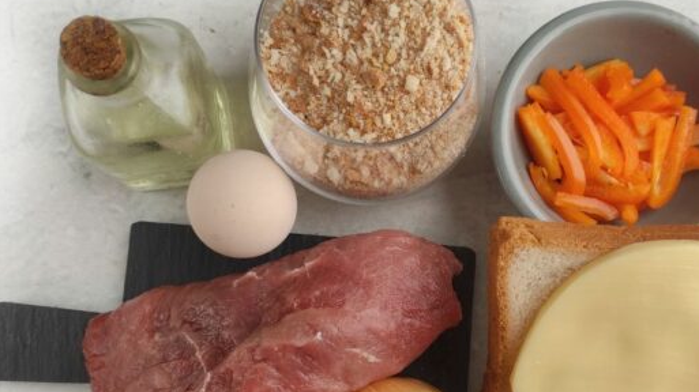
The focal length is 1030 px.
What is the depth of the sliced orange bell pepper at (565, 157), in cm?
42.2
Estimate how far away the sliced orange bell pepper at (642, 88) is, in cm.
43.1
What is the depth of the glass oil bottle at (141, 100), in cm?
40.5
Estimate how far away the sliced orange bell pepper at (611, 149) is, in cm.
42.2
